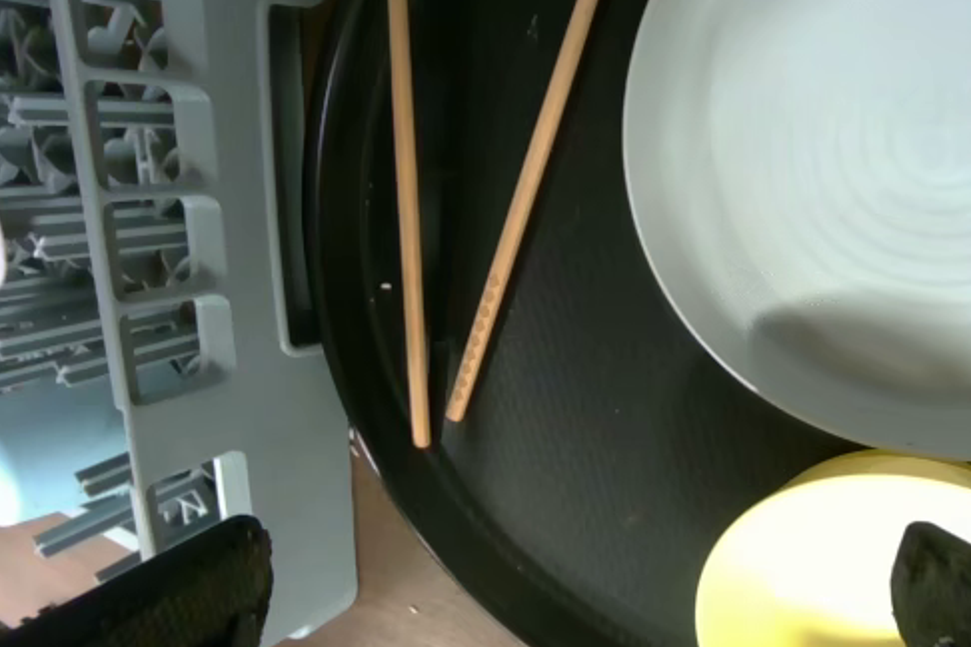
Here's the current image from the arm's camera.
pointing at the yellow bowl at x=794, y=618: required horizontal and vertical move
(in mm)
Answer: 77 millimeters right, 125 millimeters down
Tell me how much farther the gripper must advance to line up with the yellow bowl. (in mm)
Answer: 95 millimeters
